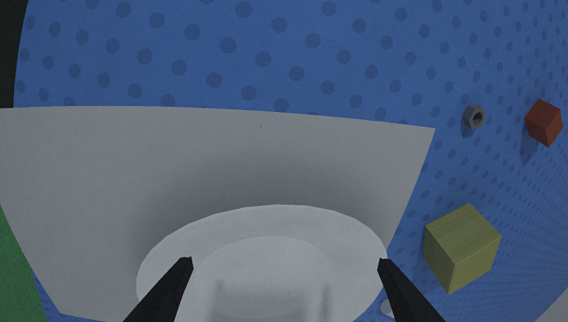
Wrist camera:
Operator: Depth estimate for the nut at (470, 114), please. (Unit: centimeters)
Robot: 17.2 centimeters
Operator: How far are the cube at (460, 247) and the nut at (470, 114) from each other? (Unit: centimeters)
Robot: 10.5 centimeters
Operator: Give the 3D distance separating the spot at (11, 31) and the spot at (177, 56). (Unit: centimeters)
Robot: 53.5 centimeters
